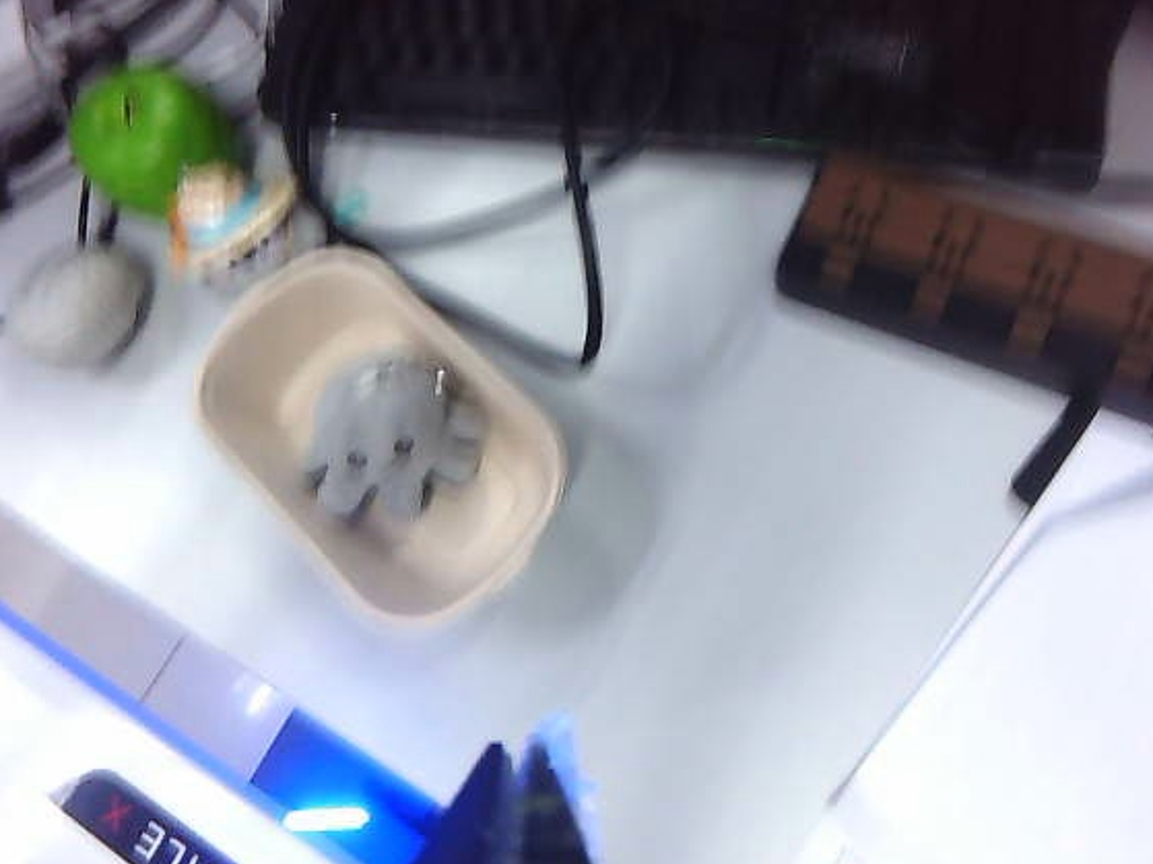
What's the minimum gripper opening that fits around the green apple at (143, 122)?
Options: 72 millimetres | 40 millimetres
72 millimetres

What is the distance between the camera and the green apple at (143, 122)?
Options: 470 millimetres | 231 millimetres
470 millimetres

